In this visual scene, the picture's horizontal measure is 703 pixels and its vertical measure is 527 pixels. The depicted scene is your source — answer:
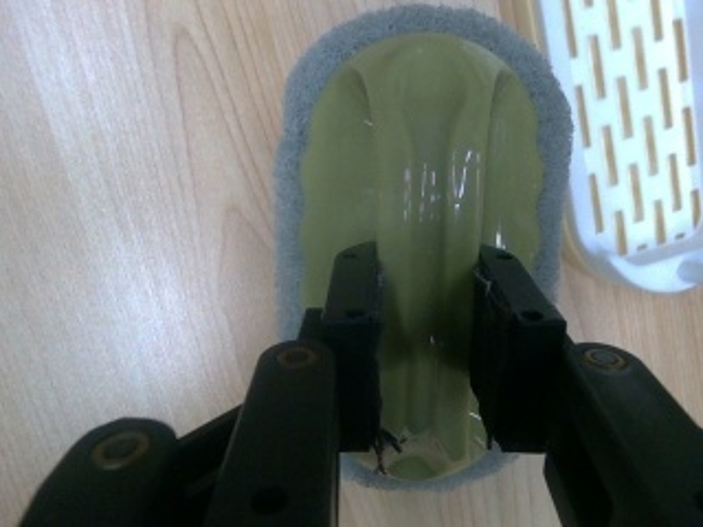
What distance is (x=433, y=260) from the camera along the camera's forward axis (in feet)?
0.309

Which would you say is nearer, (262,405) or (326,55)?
(262,405)

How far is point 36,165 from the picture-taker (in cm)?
15.4

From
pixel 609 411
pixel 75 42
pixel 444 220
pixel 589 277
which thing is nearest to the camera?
pixel 609 411

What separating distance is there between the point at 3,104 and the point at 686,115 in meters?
0.235

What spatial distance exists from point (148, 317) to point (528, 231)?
126 millimetres

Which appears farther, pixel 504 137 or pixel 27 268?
pixel 27 268

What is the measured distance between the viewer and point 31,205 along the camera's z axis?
0.510 ft

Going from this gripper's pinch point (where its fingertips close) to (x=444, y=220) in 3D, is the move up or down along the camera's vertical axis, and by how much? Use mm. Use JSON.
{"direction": "up", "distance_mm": 17}

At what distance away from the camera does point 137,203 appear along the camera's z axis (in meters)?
0.160

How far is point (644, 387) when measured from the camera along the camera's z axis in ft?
0.209

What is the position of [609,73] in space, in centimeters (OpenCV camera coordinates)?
(9.3, -6.9, 16.7)

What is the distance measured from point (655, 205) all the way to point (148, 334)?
19.3 cm

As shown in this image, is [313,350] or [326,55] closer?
[313,350]

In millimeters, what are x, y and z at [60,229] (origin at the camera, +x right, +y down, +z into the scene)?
(-94, -11, 158)

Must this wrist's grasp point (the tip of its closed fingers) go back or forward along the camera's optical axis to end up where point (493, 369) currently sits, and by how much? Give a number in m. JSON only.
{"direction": "back", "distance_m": 0.030}

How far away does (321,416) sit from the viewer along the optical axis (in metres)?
0.061

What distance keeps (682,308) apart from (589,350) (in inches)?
6.51

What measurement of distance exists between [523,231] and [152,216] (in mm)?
118

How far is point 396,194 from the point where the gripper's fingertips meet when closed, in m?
0.029

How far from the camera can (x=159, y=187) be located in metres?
0.160

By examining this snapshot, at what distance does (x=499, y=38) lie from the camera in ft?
0.365

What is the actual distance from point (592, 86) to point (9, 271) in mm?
207

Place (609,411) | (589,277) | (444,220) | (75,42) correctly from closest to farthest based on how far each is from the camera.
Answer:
(609,411)
(444,220)
(75,42)
(589,277)

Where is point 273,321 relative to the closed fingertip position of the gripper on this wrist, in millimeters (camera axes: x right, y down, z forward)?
(-42, 12, 60)

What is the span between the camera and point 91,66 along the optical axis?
0.500 feet

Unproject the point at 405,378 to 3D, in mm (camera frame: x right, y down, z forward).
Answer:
(11, 23, 95)
